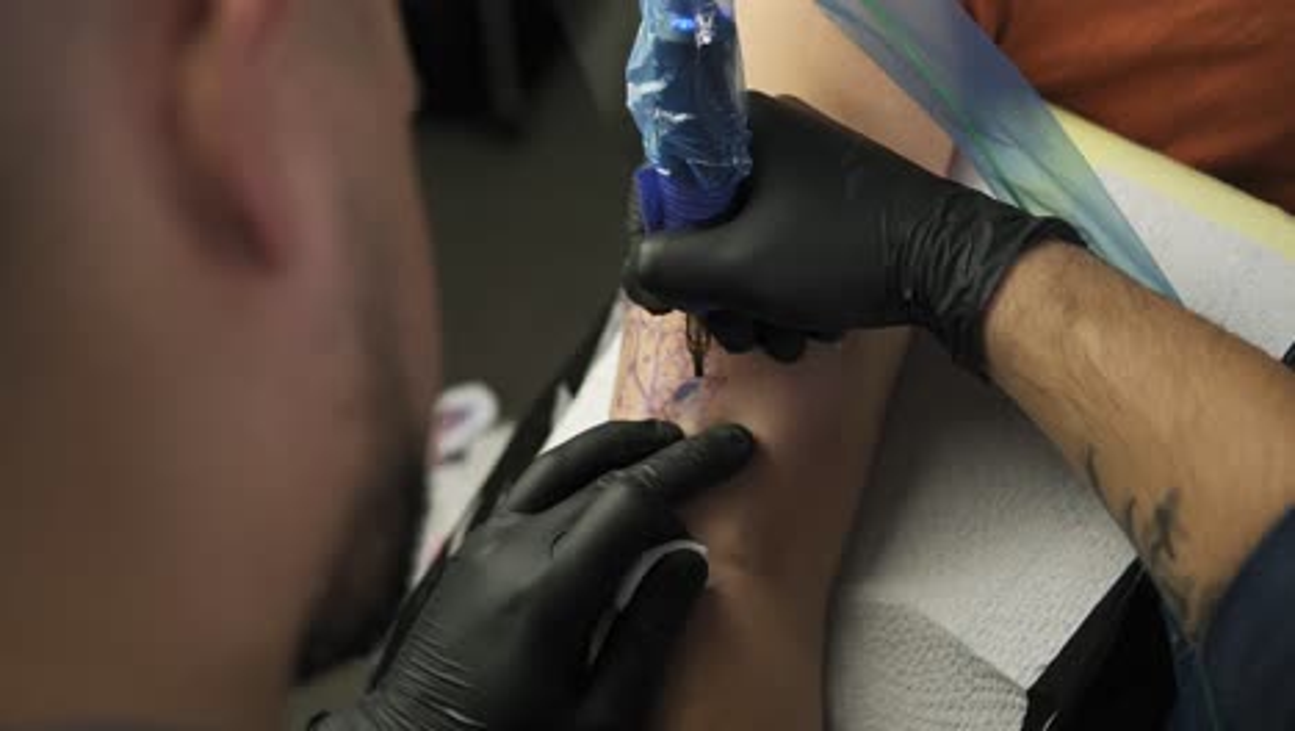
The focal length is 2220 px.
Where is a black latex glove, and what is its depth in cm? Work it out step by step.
Pixel: (837, 245)
Endpoints: (632, 250), (1075, 239)
Size in the image = √((1075 − 632)² + (250 − 239)²) = 443 px
Actual size ≈ 17.0 cm
Distance from the camera = focal length × actual size / size in the image = 2220 × 17.0 / 443 = 85.2 cm
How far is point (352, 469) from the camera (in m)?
0.604
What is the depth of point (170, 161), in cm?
55.1
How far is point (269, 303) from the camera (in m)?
0.575
